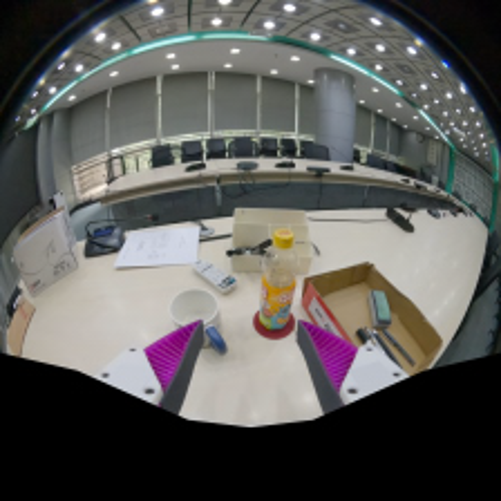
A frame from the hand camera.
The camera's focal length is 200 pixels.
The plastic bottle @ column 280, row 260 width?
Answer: 54 mm
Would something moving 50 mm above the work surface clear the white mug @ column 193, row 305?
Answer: no
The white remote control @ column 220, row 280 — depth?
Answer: 474 mm
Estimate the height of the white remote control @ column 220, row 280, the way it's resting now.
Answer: 25 mm
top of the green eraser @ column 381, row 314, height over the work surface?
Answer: 37 mm
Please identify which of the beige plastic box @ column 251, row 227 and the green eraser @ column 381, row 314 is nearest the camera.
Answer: the green eraser
